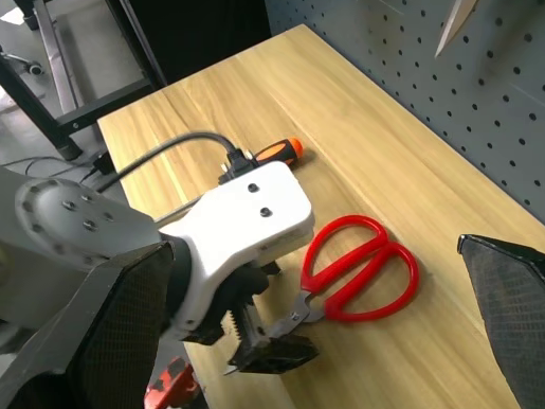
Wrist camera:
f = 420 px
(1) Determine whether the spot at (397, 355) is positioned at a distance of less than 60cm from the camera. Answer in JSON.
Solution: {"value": true}
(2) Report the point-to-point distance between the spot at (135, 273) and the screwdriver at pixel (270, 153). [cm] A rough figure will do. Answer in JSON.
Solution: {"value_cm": 34}
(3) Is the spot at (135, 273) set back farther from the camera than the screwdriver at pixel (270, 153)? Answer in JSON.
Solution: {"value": false}
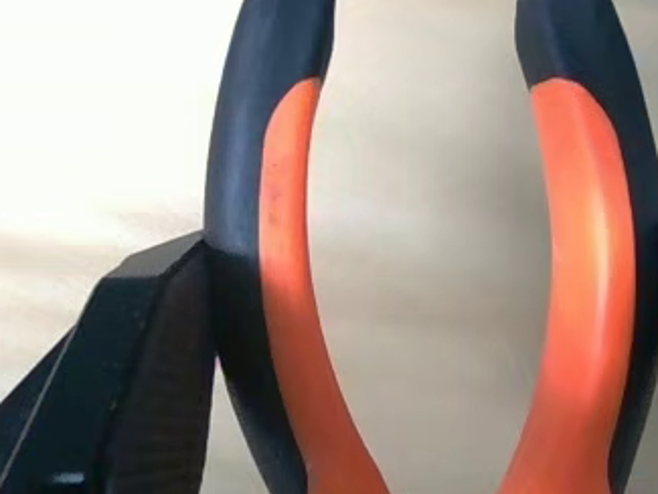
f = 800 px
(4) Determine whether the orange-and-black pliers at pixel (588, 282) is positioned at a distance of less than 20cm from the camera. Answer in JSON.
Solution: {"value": true}
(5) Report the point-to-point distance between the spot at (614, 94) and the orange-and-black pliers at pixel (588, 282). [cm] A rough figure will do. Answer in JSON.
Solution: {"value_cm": 2}
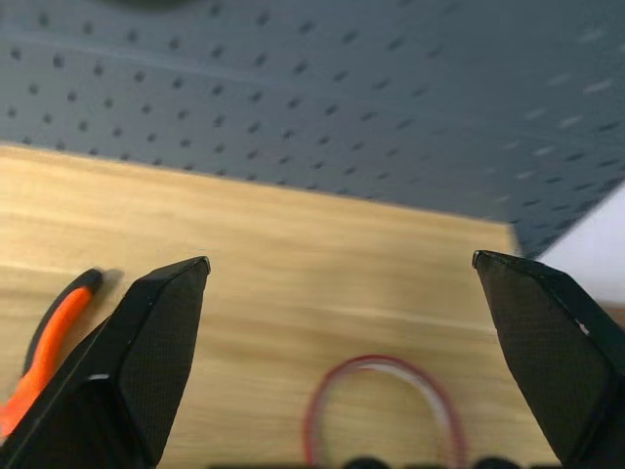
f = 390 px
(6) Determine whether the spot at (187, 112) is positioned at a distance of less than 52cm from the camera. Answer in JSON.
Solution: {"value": true}
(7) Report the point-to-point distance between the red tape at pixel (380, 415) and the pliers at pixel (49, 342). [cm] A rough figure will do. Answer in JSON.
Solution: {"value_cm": 17}
